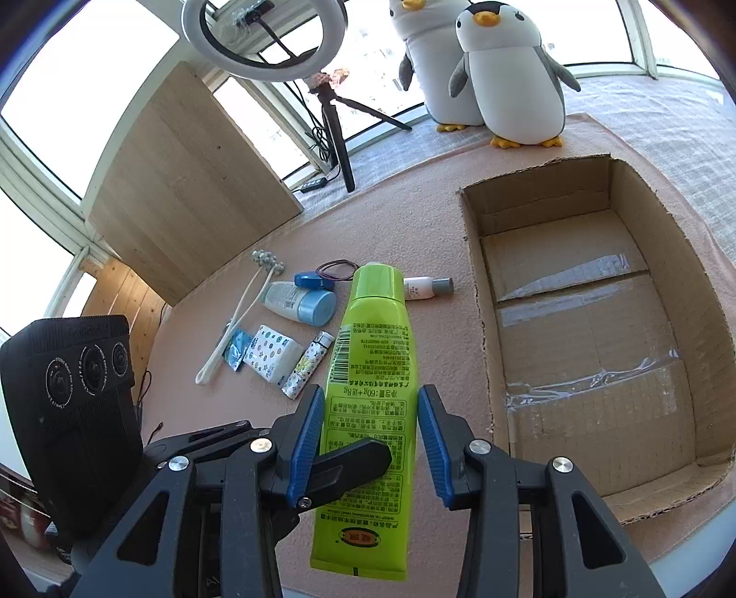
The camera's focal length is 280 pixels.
Can you tell me whether the surface at [406, 490] or the lotion bottle at [299, 301] is closer to the camera? Answer in a sentence.
Answer: Of the surface at [406, 490] and the lotion bottle at [299, 301], the camera is closer to the surface at [406, 490].
Can you tell me whether the surface at [311, 344] or the surface at [558, 349] is closer to the camera? Answer in a sentence.
Answer: Of the surface at [311, 344] and the surface at [558, 349], the camera is closer to the surface at [558, 349].
Can you tell me whether the surface at [169, 167] or the surface at [422, 482] is closer to the camera? Answer in a sentence.
Answer: Of the surface at [169, 167] and the surface at [422, 482], the camera is closer to the surface at [422, 482].
Can you tell me whether the surface at [219, 188] or the surface at [356, 357] is closer to the camera? Answer in a sentence.
Answer: Of the surface at [219, 188] and the surface at [356, 357], the camera is closer to the surface at [356, 357].
What distance separates the lotion bottle at [299, 301] from the surface at [219, 188]? Answer in a sentence.
Answer: The lotion bottle at [299, 301] and the surface at [219, 188] are 13.8 in apart.
What is the direct line distance between the surface at [356, 357] and the surface at [169, 167]? Answer in a sentence.
Answer: The distance separating the surface at [356, 357] and the surface at [169, 167] is roughly 23.4 in.
